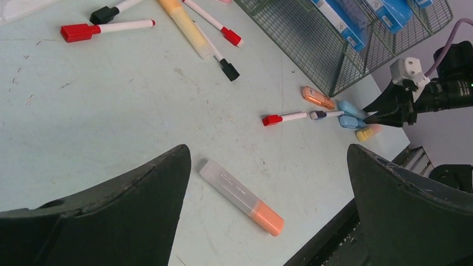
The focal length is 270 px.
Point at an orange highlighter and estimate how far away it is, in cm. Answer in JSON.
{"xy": [213, 173], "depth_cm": 30.0}
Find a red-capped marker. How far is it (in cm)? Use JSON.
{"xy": [79, 32], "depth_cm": 27.4}
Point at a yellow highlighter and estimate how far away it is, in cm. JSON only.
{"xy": [168, 1], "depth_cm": 36.8}
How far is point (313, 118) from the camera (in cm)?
48.8
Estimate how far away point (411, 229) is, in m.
0.08
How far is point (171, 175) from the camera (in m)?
0.12
